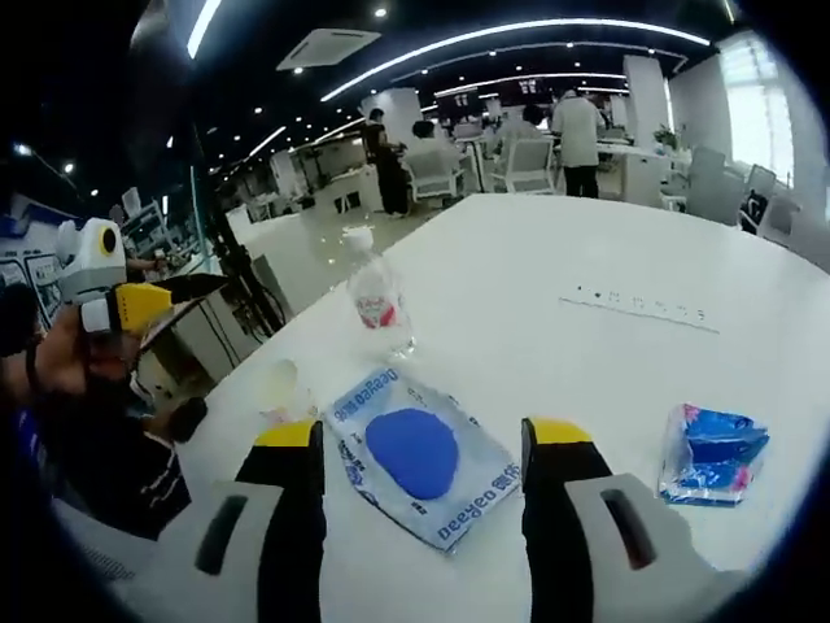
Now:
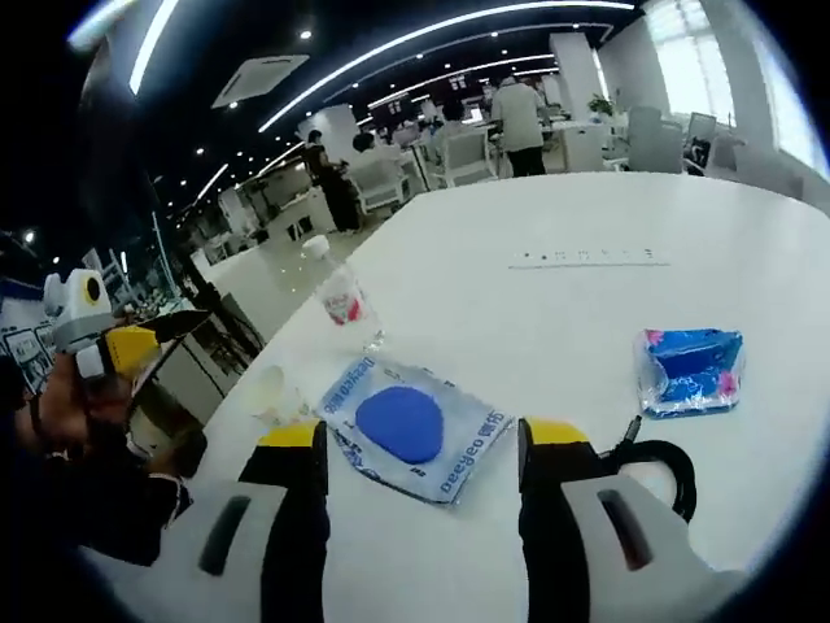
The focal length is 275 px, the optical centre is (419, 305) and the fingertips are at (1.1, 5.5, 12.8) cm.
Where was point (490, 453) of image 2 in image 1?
[500, 509]
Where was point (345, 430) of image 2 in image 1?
[352, 443]
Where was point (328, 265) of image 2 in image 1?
[366, 256]
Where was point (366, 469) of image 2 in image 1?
[365, 491]
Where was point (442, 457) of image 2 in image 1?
[448, 499]
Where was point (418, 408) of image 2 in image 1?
[434, 438]
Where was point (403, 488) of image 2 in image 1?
[400, 521]
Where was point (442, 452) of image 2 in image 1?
[449, 493]
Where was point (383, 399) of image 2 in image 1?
[399, 419]
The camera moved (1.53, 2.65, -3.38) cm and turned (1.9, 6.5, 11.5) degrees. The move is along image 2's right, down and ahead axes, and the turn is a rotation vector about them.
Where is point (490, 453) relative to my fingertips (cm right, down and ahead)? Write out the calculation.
Same point in image 1: (500, 509)
Lens distortion: too large to triangulate
Depth by eye ≈ 21.6 cm
Right of the camera ≈ 6.5 cm
Down from the camera ≈ 13.4 cm
Offset = (right, down, depth) - fingertips = (6.5, 13.4, 21.6) - (1.1, 5.5, 12.8) = (5.4, 7.9, 8.8) cm
Would the fingertips close on that exact spot? no
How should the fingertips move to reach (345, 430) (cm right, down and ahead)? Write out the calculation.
Same point in image 1: (352, 443)
Lens distortion: too large to triangulate
Depth by eye ≈ 27.5 cm
Right of the camera ≈ -8.2 cm
Down from the camera ≈ 13.9 cm
Offset = (right, down, depth) - fingertips = (-8.2, 13.9, 27.5) - (1.1, 5.5, 12.8) = (-9.3, 8.4, 14.7) cm
Would the fingertips close on that exact spot? no
